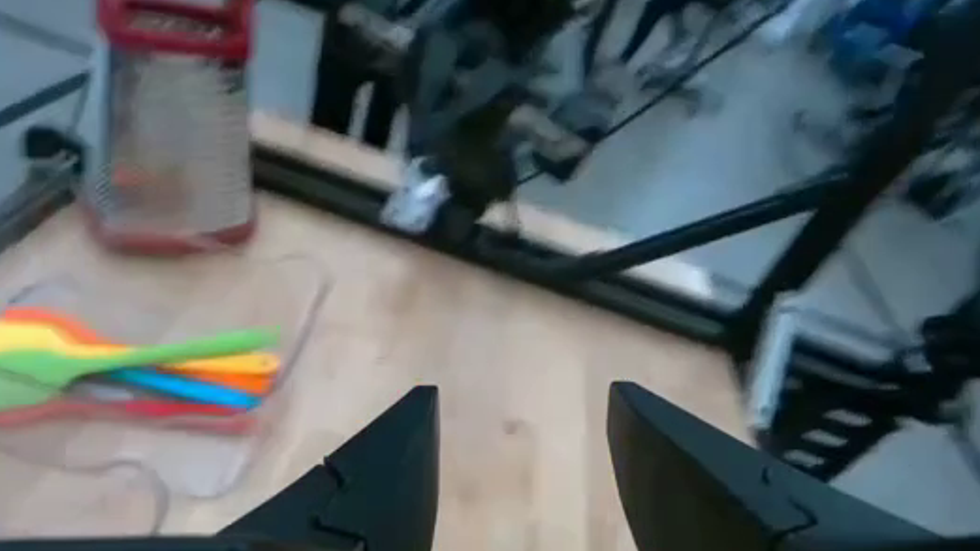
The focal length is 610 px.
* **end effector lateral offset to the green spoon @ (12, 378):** left 31.2 cm
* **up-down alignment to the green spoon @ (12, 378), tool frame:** down 13.3 cm
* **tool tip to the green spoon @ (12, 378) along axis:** 26.3 cm
